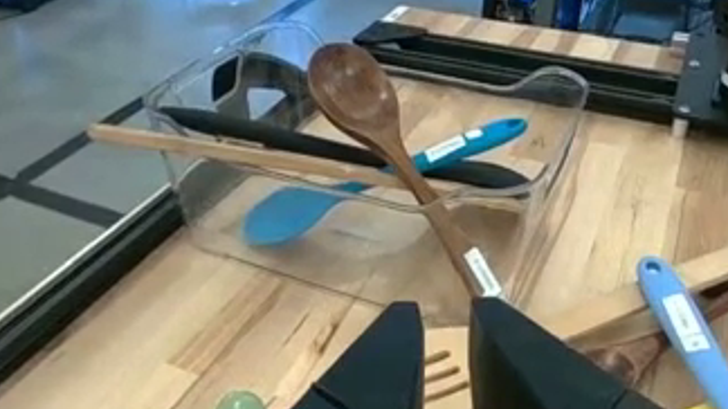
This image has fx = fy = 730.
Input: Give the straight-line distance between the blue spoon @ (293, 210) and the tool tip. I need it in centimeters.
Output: 38.8
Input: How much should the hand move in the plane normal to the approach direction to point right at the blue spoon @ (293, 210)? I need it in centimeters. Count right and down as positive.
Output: [-7.3, 11.4]
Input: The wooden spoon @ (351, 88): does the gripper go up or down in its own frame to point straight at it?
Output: down
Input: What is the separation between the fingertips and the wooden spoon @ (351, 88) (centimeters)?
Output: 36.7
